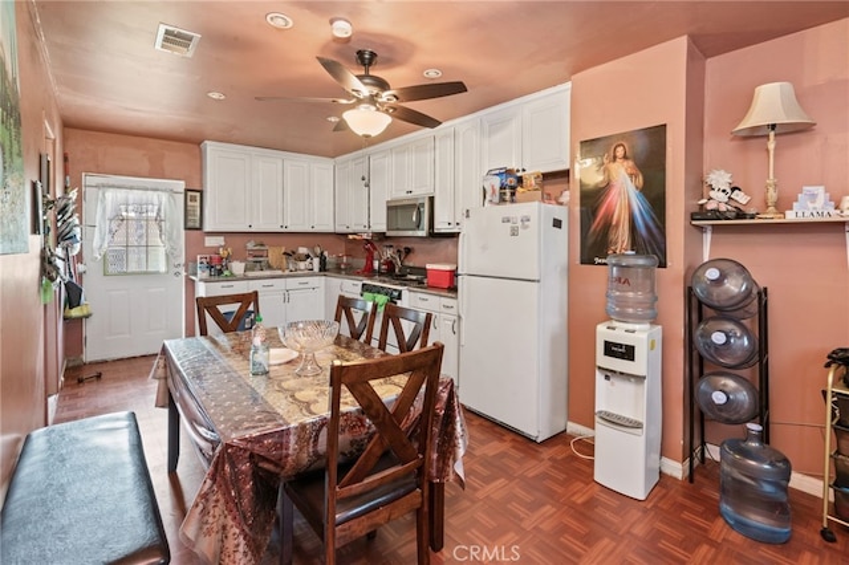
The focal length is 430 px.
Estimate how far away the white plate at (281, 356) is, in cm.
214.8
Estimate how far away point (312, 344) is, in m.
1.982
